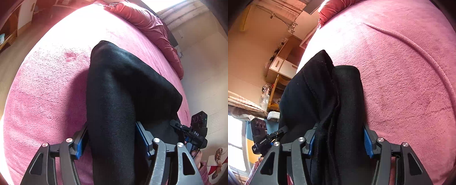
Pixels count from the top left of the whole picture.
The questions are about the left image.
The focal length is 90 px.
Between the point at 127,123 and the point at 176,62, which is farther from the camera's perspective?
the point at 176,62

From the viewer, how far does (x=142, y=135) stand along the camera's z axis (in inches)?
3.46

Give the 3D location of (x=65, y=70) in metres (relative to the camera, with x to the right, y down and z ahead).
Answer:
(-0.083, -0.050, 0.133)

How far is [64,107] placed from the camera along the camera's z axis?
0.384ft

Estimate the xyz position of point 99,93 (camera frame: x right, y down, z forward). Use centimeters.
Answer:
(-1.3, -0.6, 9.0)

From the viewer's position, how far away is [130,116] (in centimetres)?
9.6

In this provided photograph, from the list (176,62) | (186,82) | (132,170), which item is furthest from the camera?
(186,82)

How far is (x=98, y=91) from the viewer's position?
0.091 m

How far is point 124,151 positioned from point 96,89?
0.231 feet

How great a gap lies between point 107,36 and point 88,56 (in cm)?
14.3

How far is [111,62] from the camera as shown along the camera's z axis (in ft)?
0.326

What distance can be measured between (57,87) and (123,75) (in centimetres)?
10.3

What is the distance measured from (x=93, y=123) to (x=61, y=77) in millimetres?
101

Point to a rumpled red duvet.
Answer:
[154, 28]

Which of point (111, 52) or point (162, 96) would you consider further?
point (162, 96)

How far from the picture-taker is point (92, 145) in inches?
3.16

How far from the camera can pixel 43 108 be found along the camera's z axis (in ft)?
0.324

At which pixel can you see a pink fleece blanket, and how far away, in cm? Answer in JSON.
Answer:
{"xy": [47, 92], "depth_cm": 10.8}

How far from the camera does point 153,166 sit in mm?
44
